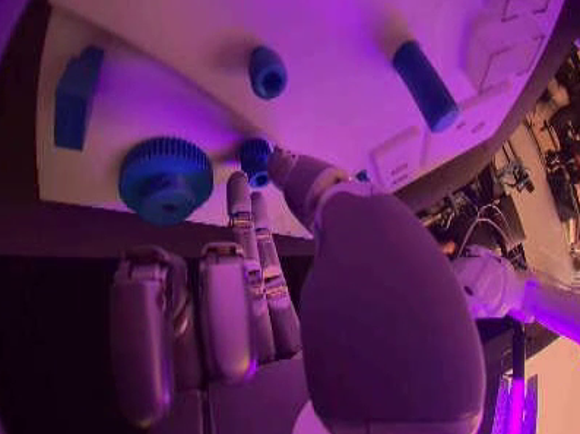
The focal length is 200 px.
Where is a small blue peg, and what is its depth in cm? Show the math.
Location: (268, 73)
Opposite edges: (264, 48), (271, 98)
Apparent size = √((271 − 264)² + (98 − 48)²) = 50 px
True size ≈ 1.6 cm
Depth = focal length × true size ÷ apparent size = 200 × 1.6 ÷ 50 = 6.4 cm
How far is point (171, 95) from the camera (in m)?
0.06
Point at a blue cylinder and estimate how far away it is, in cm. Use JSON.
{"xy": [424, 84], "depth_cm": 6.9}
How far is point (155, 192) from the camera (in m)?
0.09
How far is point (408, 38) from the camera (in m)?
0.07
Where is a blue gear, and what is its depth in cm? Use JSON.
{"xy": [167, 176], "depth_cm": 8.9}
